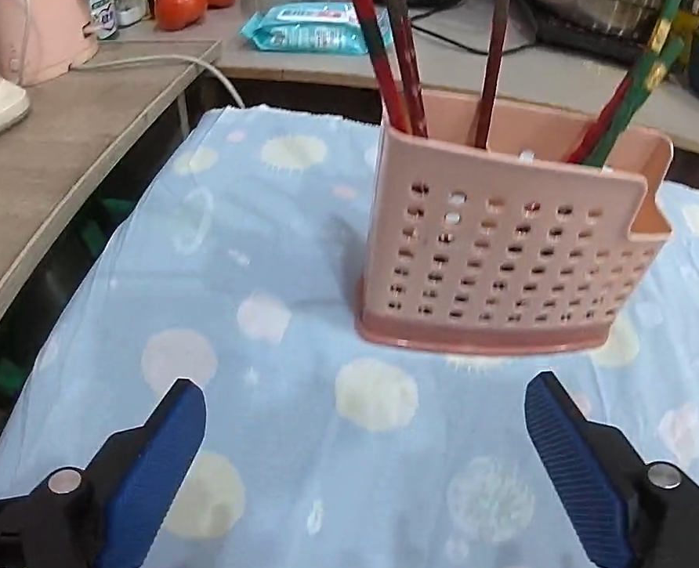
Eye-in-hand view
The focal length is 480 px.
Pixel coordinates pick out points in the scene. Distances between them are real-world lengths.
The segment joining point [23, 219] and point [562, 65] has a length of 702 mm.
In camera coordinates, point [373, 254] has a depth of 267 mm.
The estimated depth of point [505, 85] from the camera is 540 mm.
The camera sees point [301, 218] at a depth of 376 mm.
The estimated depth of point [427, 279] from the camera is 266 mm.
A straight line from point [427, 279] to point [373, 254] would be 33 mm long.
